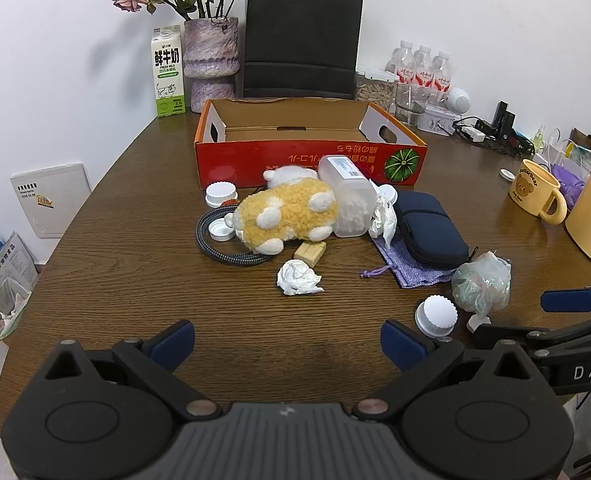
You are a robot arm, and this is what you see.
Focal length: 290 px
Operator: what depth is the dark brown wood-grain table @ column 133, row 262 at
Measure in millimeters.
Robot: Approx. 282 millimeters.
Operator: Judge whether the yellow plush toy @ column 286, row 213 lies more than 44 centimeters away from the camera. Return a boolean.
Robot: False
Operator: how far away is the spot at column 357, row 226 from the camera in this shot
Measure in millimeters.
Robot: Approx. 318 millimeters.
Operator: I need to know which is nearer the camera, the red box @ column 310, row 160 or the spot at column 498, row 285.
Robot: The spot at column 498, row 285.
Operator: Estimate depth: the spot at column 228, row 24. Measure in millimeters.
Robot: Approx. 509 millimeters.
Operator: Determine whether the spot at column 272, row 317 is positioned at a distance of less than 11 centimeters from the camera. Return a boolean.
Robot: False
